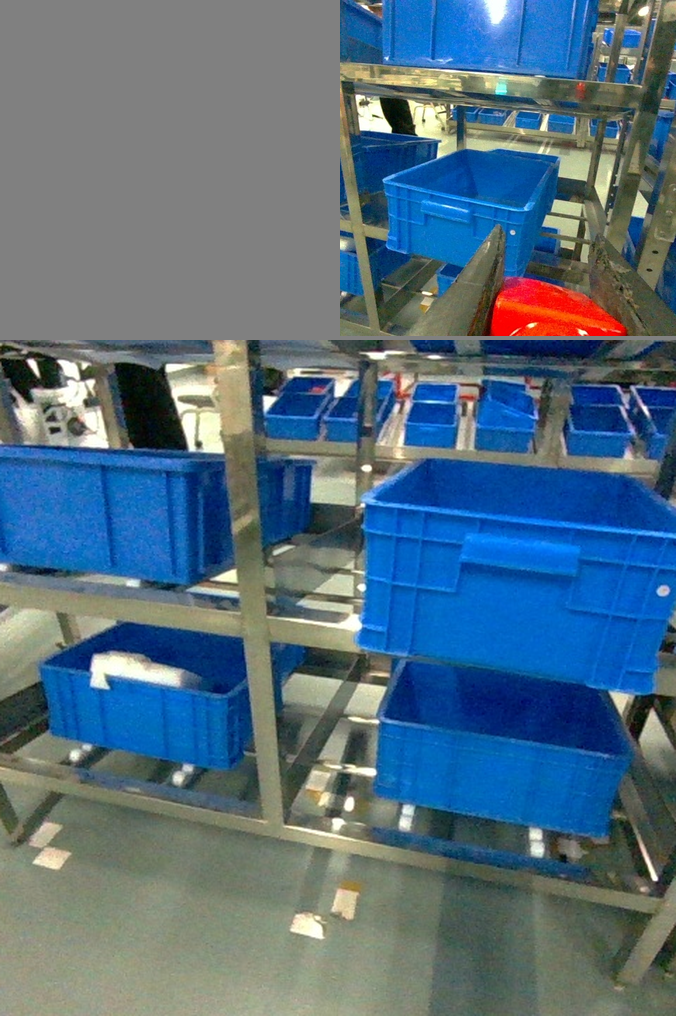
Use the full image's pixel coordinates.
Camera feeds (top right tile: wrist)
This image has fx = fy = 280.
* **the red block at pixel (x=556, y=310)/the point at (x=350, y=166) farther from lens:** point at (x=350, y=166)
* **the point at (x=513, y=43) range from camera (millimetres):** 557
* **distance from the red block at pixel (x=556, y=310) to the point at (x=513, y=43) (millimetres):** 565
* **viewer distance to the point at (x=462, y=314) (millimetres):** 60
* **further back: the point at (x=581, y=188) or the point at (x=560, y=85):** point at (x=581, y=188)
